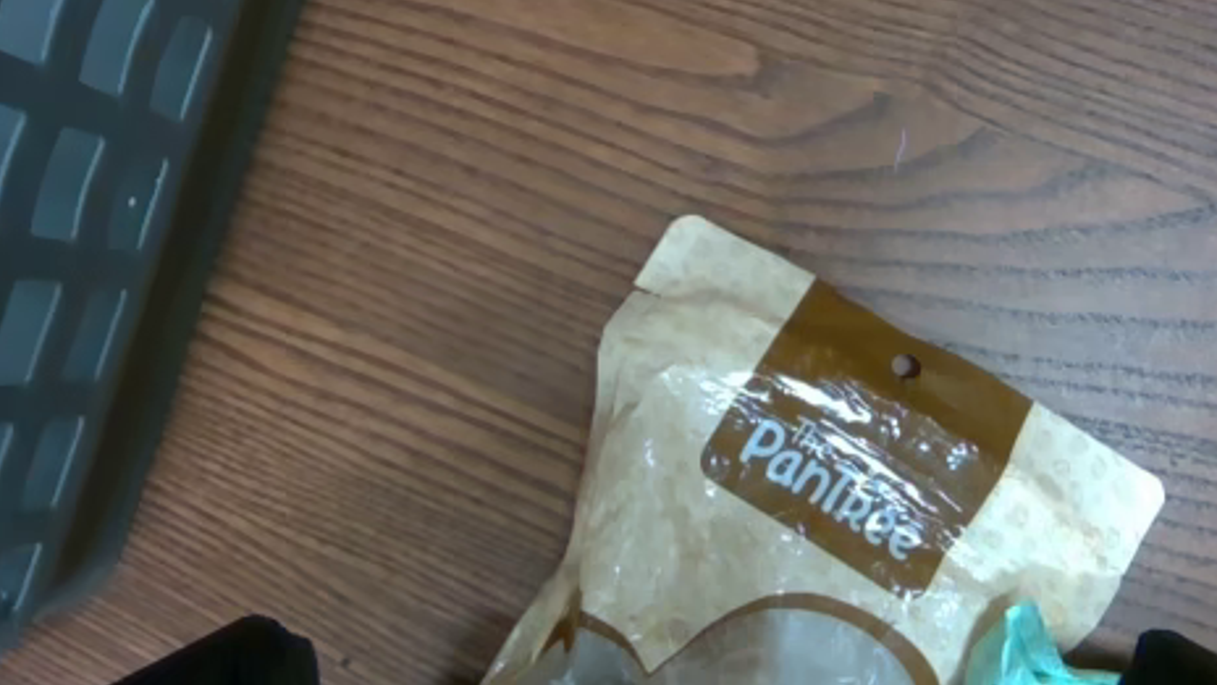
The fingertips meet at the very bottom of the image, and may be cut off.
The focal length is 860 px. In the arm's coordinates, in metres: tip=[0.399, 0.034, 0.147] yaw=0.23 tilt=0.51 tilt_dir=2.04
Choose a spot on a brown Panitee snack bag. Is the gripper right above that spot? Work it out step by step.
Brown Panitee snack bag: pixel (837, 497)
Spot straight below the gripper: (768, 516)
Error right in the image: about 0.018 m
Error up in the image: about 0.006 m
Image right, in the arm's axes = (cos(yaw), sin(yaw)) = (cos(0.23), sin(0.23)) = (0.974, 0.228)
Image up, in the arm's axes = (-sin(yaw), cos(yaw)) = (-0.228, 0.974)
Move = error right * image right + error up * image up = 0.018 * (0.974, 0.228) + 0.006 * (-0.228, 0.974) = (0.016, 0.010) m
New position = tip + move = (0.399, 0.034) + (0.016, 0.010) = (0.415, 0.044) m
Distance to move = sqrt(0.016^2 + 0.010^2) = 0.019 m
Lined up (within 0.02 m)? 0.019 < 0.02, so yes
